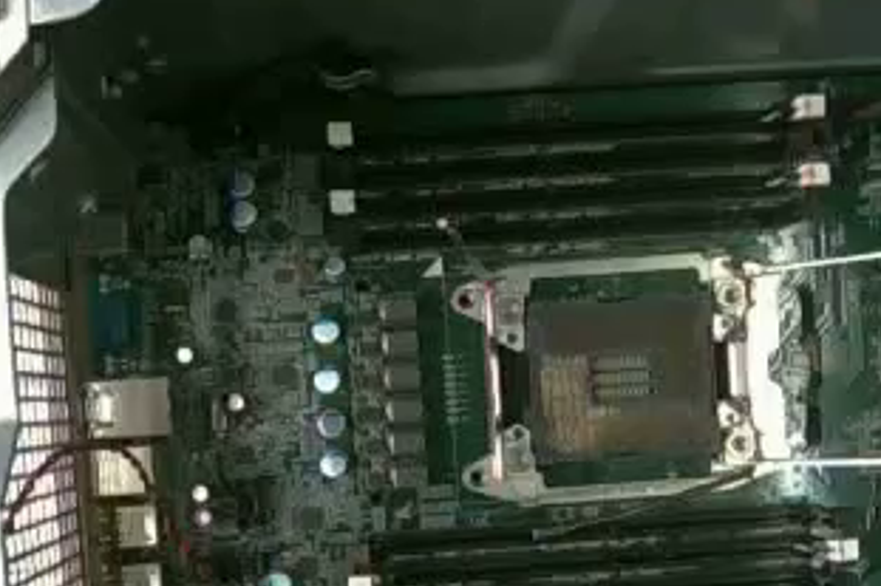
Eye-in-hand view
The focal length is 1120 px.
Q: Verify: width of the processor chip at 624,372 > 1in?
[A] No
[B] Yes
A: B
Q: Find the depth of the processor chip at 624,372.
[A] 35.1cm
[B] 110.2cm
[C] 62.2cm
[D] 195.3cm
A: A
